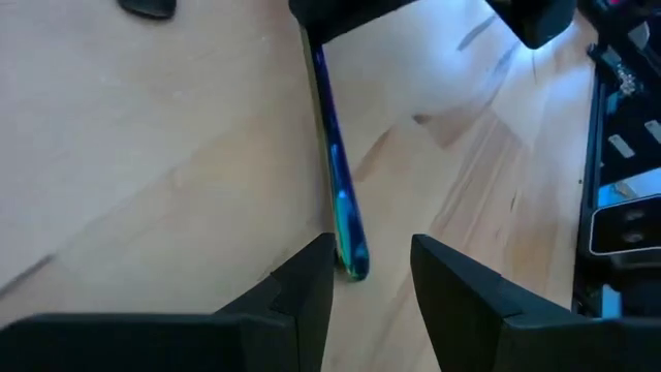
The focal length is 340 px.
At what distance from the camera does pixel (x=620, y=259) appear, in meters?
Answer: Its depth is about 0.185 m.
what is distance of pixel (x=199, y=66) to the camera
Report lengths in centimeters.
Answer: Its depth is about 12.6 cm.
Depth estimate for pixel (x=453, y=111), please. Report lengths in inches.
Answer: Somewhere near 8.0 in.
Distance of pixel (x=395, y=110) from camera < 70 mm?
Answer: no
